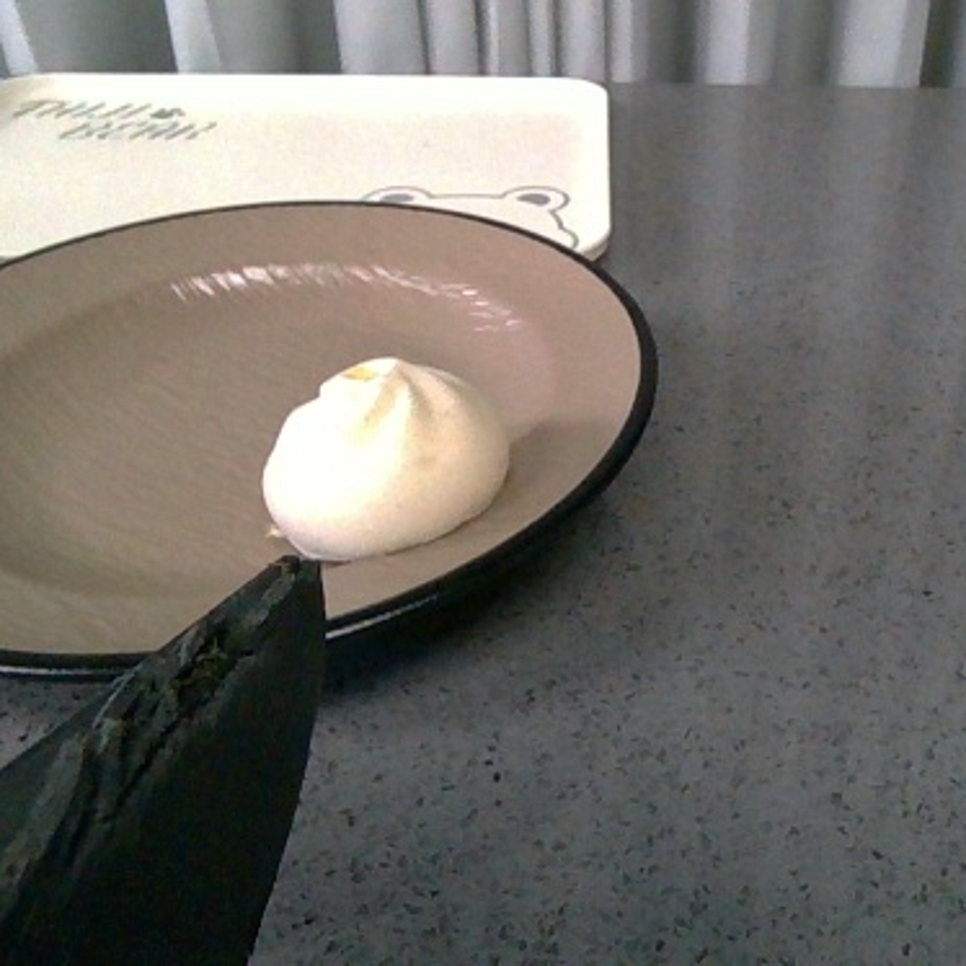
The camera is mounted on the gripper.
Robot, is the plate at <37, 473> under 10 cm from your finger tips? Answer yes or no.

no

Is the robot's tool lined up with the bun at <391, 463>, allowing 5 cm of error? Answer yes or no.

no

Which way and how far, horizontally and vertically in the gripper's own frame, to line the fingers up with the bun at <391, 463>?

6.3 cm left, 6.6 cm down

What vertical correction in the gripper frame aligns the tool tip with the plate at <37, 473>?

9.9 cm down

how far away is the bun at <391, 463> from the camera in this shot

23.0 cm

